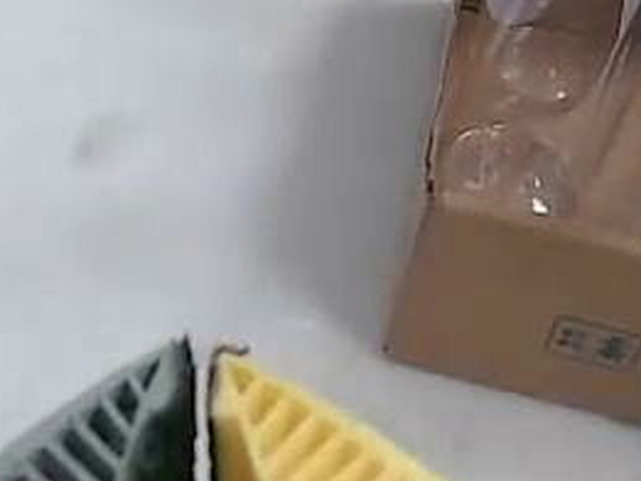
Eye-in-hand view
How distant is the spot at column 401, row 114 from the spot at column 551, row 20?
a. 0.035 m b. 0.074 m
b. 0.074 m

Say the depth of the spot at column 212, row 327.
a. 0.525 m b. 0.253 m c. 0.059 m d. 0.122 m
b. 0.253 m

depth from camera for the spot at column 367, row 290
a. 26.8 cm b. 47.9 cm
a. 26.8 cm

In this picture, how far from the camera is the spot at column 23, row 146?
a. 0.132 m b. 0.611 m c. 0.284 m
c. 0.284 m

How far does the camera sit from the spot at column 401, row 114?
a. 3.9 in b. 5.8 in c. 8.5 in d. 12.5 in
d. 12.5 in

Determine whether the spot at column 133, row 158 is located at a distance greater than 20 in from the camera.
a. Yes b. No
b. No

